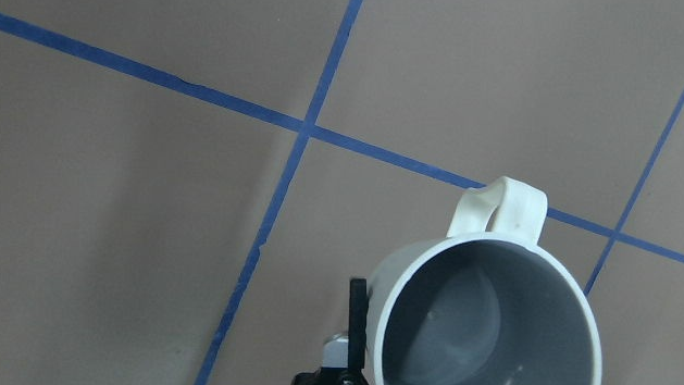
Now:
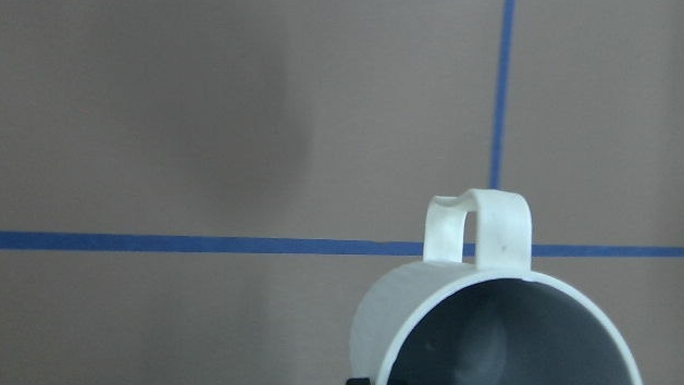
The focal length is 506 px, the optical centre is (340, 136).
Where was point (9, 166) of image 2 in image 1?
out of view
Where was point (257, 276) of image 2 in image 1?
[76, 82]
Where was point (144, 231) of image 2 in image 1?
out of view
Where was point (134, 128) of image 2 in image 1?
out of view
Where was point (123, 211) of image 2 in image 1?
out of view
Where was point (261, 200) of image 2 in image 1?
[95, 5]
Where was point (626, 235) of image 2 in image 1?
[487, 165]
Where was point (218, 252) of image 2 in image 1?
[36, 44]
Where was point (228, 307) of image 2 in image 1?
[39, 103]
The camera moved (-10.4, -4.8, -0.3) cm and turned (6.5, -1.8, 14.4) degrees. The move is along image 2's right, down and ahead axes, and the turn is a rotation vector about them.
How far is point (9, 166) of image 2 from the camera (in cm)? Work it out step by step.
Same point in image 1: out of view, so can't triangulate
Estimated depth ≈ 27.4 cm
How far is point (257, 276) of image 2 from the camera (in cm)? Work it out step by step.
Same point in image 1: (76, 82)
Lens distortion: small
Without the rotation = (76, 82) rotated by (-6.5, 1.8, -14.4) degrees = (97, 204)
Parallax in x = 97 - 257 = -160 px
Pixels from centre = 97 - 340 = -243 px
Depth = (focal length * move right - pixels from centre * move ahead) / parallax = (506 * (-10.4) - (-243) * (-0.3)) / (-160) = (-5262.4 - 72.9) / (-160) = -5335.3 / (-160) = 33.3 cm
